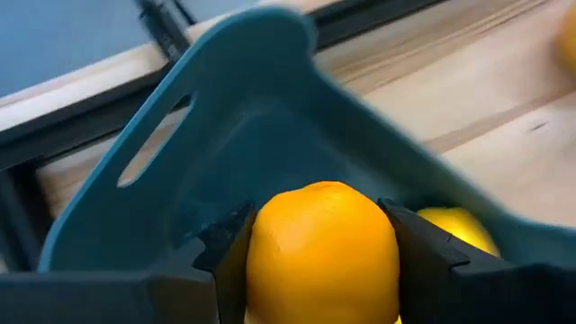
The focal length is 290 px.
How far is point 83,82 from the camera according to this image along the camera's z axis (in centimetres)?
17.1

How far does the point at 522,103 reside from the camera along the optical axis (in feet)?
0.677

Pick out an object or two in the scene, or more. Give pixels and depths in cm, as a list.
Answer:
- orange-yellow round fruit (320, 256): 7.5 cm

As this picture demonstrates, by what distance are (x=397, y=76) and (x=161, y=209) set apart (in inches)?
6.72

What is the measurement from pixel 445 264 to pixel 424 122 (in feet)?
0.515

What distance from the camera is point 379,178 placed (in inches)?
7.05

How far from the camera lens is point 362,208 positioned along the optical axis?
8.4 cm

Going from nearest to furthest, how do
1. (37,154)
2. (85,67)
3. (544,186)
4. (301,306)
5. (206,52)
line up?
(301,306)
(206,52)
(37,154)
(85,67)
(544,186)

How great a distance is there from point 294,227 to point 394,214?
1.23 inches

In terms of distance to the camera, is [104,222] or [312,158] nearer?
[104,222]

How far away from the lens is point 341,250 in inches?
2.99

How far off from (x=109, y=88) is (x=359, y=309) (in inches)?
7.01

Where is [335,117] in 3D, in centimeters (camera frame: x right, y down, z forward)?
(2.5, -2.6, 16.4)

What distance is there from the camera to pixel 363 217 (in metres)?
0.082

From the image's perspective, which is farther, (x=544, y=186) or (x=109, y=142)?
(x=544, y=186)

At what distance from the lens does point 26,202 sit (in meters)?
0.158

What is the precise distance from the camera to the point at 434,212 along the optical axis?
0.529 feet

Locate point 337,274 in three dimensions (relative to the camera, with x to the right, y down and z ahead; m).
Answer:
(0.012, 0.028, 0.074)
